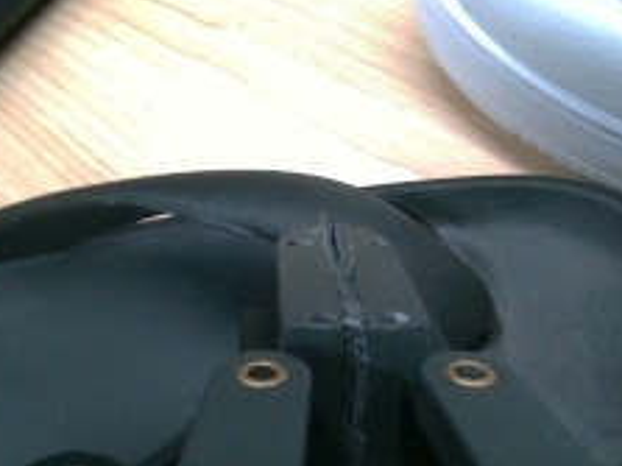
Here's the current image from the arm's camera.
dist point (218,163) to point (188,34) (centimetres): 6
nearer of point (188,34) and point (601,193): point (601,193)
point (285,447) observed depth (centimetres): 6
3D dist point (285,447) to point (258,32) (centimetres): 19
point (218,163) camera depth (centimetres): 21
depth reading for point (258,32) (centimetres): 23
